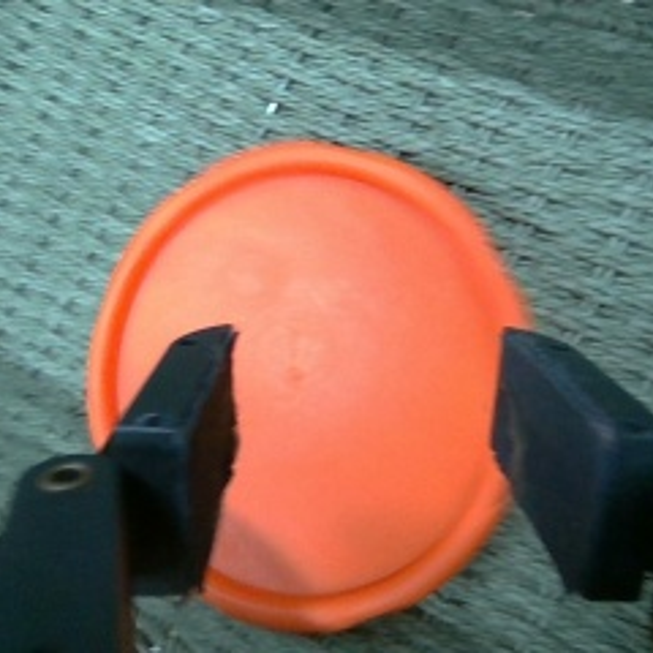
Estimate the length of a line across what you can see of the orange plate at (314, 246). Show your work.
True size ~ 14.4 cm
Edges: (183, 192), (459, 569)
Size in pixels = sqrt((459 - 183)**2 + (569 - 192)**2) = 467 px
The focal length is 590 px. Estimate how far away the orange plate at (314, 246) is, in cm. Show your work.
Distance = focal length * true size / size in pixels = 590 * 14.4 / 467 = 18.2 cm
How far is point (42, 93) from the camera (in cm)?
25.3
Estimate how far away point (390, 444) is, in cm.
17.5
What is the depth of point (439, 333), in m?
0.174
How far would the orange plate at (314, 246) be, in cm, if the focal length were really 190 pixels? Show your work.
Distance = focal length * true size / size in pixels = 190 * 14.4 / 467 = 5.9 cm
